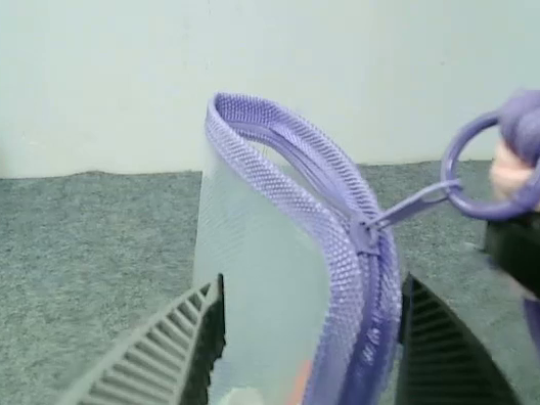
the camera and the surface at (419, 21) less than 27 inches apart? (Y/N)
Y.
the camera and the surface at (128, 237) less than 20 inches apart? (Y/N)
Y.
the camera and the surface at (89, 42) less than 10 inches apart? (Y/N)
N.
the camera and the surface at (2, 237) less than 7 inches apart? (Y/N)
N.
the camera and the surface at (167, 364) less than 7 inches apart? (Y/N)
Y.
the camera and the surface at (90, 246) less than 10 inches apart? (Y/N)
N.
